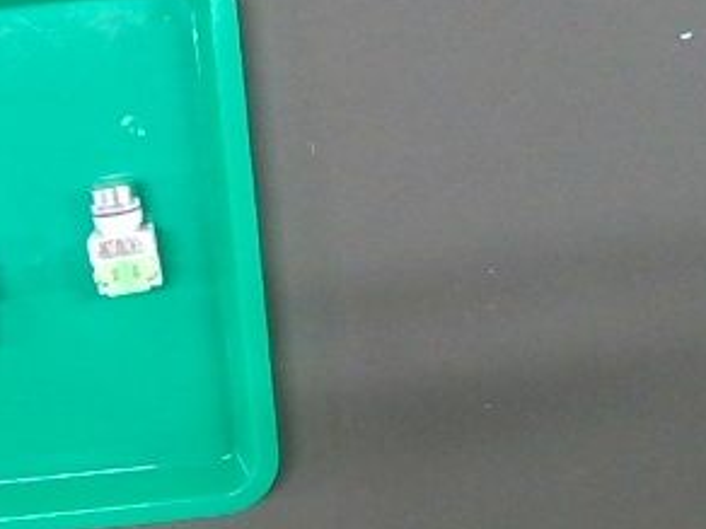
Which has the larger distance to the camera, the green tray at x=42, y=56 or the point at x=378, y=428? the point at x=378, y=428
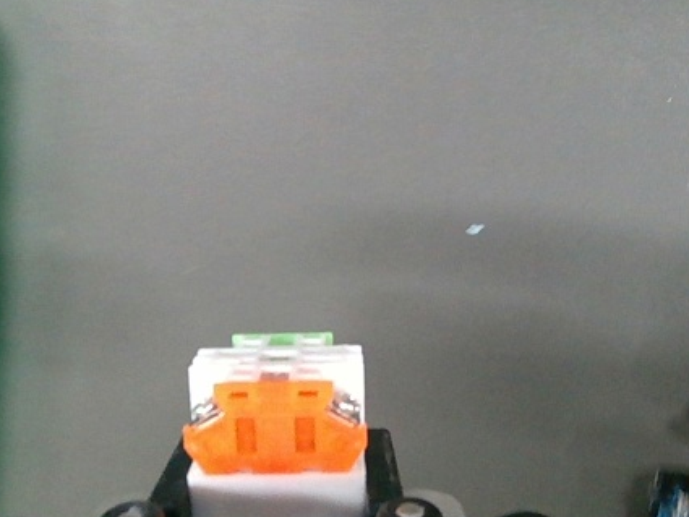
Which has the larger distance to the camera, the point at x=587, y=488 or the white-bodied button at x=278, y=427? the point at x=587, y=488
